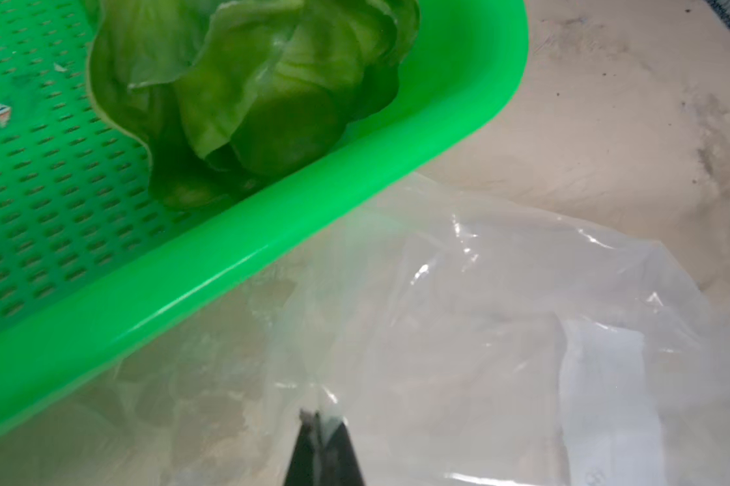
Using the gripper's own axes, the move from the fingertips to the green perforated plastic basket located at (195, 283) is 3 cm to the left, 3 cm up and 1 cm forward.
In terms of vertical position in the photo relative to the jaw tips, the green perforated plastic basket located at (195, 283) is further up.
